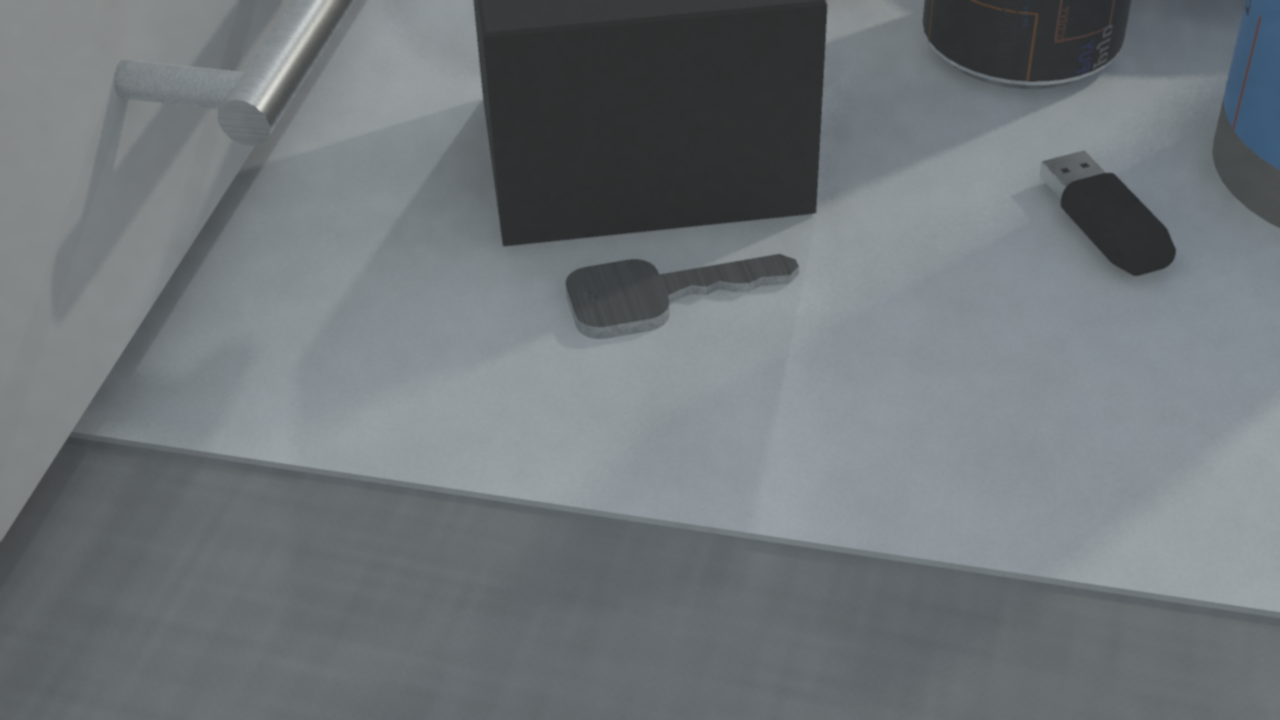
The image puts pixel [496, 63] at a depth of 39.1 centimetres.
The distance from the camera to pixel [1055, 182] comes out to 43.1 centimetres.
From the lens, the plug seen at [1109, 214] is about 41.6 centimetres away.
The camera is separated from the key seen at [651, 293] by 40.7 centimetres.
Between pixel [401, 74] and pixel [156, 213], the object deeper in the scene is pixel [401, 74].
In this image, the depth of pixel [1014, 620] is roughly 34.3 centimetres.
